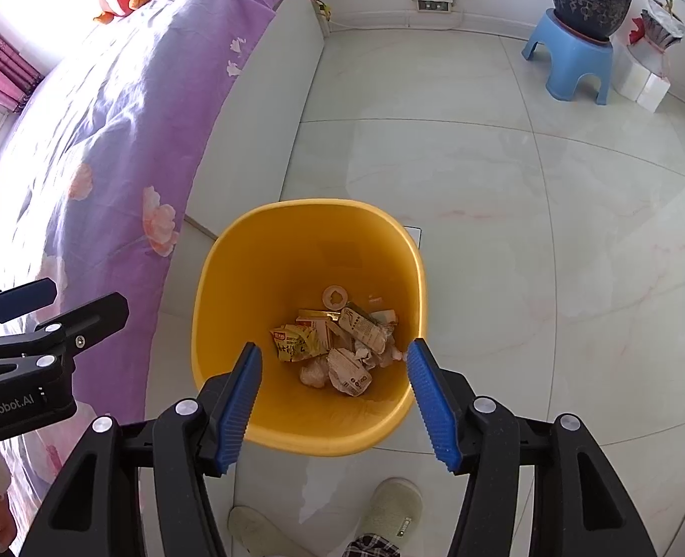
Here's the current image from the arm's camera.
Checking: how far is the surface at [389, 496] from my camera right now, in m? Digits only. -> 0.474
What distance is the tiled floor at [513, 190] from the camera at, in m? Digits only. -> 0.620
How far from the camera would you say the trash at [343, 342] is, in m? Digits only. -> 0.434
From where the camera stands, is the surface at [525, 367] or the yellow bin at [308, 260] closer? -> yellow bin at [308, 260]
